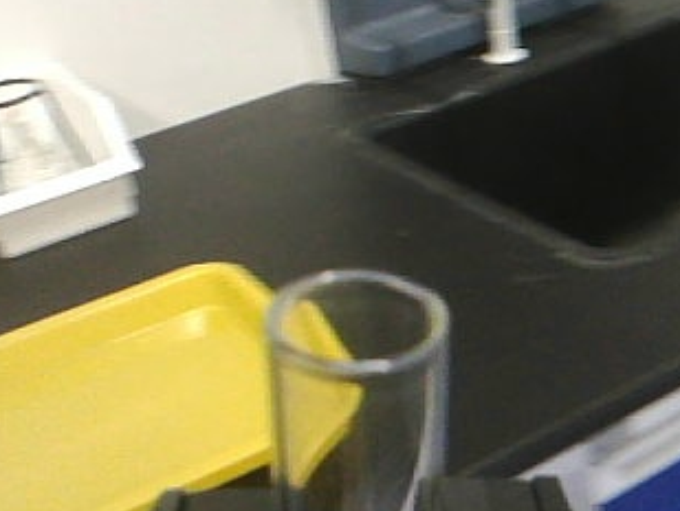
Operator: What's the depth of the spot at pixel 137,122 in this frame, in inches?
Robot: Close to 50.6 in.
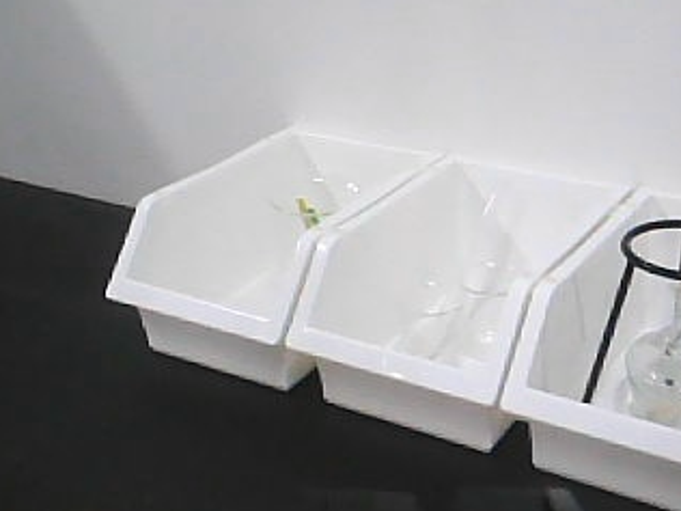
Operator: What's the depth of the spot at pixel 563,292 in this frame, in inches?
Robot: Close to 25.4 in.
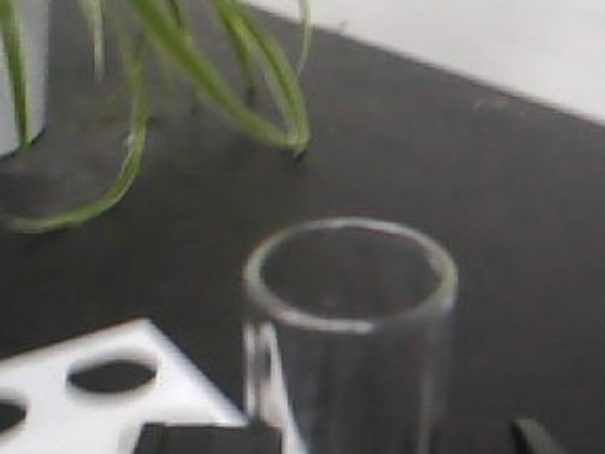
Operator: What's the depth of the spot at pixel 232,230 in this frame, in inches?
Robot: Close to 22.1 in.
